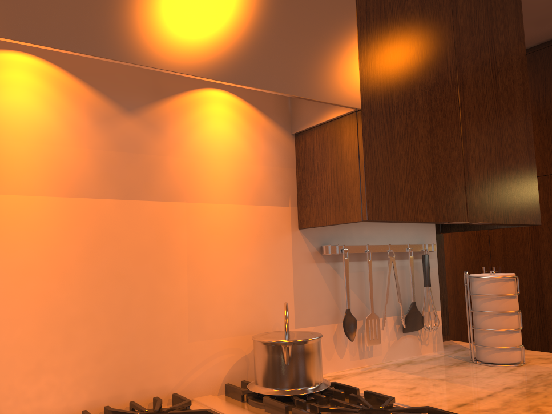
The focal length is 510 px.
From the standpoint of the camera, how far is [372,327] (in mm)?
1671

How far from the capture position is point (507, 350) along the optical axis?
1.61 metres

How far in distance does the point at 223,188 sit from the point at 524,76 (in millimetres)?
1248

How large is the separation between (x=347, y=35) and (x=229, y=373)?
98cm

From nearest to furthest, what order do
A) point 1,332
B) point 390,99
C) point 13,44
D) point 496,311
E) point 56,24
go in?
point 56,24 < point 1,332 < point 13,44 < point 390,99 < point 496,311

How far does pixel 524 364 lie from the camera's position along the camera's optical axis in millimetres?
1621

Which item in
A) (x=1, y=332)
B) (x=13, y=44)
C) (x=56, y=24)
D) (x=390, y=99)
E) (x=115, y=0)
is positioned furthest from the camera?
(x=390, y=99)

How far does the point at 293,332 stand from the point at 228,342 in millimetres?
186

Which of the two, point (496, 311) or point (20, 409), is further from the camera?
point (496, 311)

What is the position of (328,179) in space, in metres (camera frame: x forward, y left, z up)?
(1.49, -0.15, 0.08)

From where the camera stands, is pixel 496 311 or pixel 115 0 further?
pixel 496 311

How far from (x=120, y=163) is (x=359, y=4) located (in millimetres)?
789

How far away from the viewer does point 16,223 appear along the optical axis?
1149 mm

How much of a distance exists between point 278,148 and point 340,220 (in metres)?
0.32

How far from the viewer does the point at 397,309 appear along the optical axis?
181 centimetres

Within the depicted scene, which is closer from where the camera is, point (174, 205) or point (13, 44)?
point (13, 44)

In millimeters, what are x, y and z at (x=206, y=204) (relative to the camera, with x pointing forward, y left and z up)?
(1425, 196, 6)

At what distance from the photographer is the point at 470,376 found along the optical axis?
1493 mm

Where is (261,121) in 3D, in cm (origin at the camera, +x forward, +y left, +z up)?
(156, 4, 26)

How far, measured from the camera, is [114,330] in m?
1.24

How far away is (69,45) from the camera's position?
0.95 meters

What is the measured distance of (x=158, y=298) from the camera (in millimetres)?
1316

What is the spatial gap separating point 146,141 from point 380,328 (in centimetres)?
101
